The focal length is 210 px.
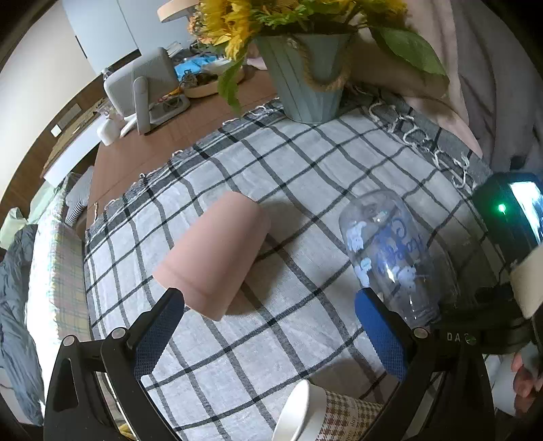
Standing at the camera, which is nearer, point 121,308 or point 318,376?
point 318,376

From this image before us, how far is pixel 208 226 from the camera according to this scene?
0.169 meters

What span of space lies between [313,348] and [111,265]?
291mm

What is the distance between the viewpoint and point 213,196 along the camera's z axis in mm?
261

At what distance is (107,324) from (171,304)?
23.0 cm

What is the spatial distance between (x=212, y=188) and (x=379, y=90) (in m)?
0.331

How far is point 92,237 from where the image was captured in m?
0.277

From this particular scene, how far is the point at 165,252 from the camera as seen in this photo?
0.237 metres

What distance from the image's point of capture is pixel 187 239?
16.6cm

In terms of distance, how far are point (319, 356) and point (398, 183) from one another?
226 millimetres

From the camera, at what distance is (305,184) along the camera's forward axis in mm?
251

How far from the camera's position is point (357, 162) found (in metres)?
0.256

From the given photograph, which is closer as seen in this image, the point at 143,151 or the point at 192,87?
the point at 143,151

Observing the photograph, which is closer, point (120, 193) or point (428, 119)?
point (428, 119)

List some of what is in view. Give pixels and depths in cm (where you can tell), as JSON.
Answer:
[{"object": "houndstooth sleeve", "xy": [322, 417]}, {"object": "green light", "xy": [502, 208]}, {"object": "pink cup", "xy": [214, 258], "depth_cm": 15.6}]

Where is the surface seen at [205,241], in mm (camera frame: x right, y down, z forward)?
(-51, 9, 161)

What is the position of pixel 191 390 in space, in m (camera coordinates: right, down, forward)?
(-0.081, 0.167, 0.158)

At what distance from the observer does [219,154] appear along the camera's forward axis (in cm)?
29.5
